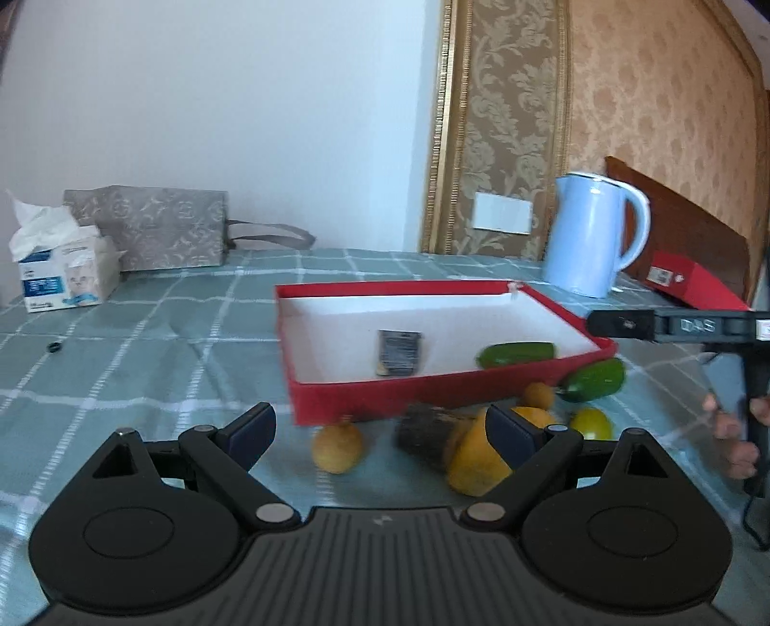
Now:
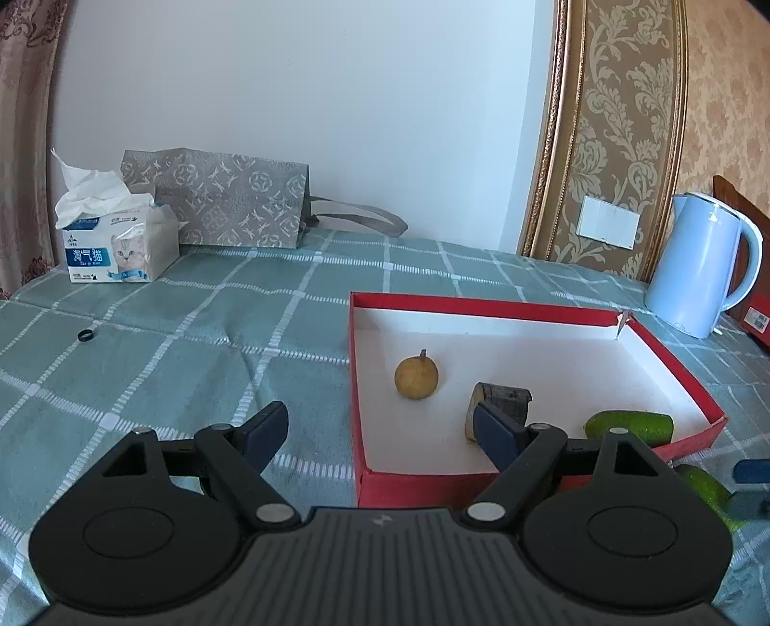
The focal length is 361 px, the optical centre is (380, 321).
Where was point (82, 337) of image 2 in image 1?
[51, 349]
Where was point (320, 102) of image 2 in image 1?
[230, 136]
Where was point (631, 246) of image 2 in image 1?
[527, 231]
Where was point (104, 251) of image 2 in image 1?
[58, 279]
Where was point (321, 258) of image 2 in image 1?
[242, 271]
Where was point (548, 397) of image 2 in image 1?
[445, 346]
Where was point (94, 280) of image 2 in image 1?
[49, 307]
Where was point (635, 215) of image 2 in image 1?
[528, 202]
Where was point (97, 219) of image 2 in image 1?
[50, 251]
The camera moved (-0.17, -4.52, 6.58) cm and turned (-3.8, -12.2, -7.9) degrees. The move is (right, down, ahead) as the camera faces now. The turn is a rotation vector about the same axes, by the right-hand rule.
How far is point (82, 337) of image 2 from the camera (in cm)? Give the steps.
Same point in image 1: (51, 349)
Lens distortion: too large to triangulate
Depth ≈ 23.4 cm
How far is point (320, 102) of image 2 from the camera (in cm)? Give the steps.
Same point in image 1: (230, 136)
Lens distortion: too large to triangulate
Depth ≈ 64.4 cm
